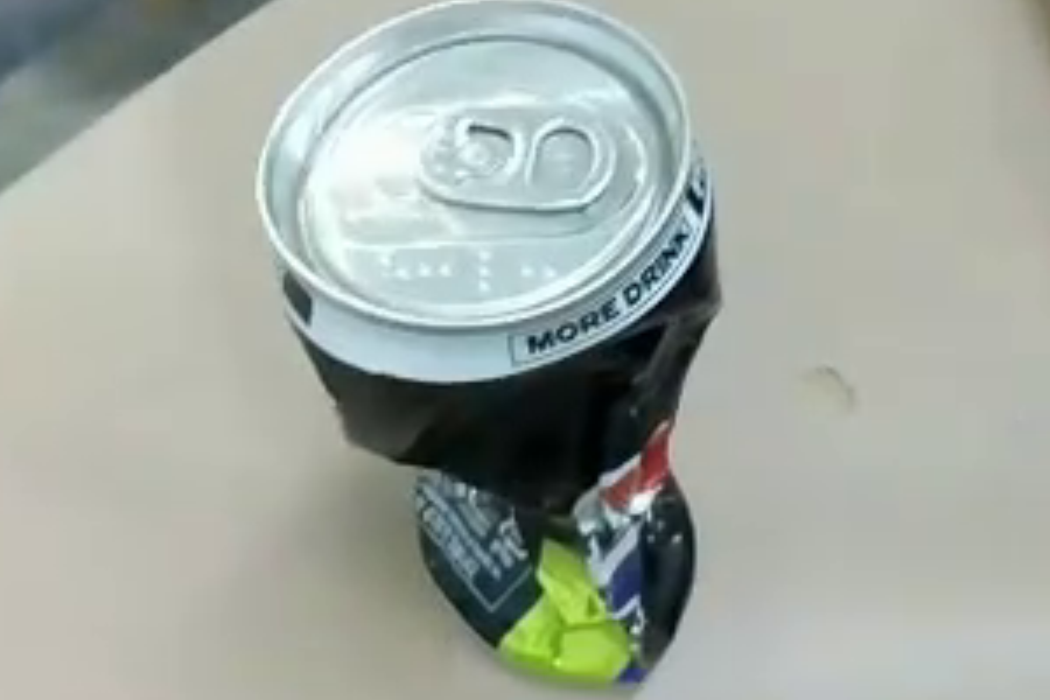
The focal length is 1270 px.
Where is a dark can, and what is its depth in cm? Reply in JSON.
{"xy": [484, 176], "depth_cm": 14.8}
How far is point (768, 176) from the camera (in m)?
0.306
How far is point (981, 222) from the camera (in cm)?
30.1
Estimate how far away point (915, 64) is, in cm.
32.3
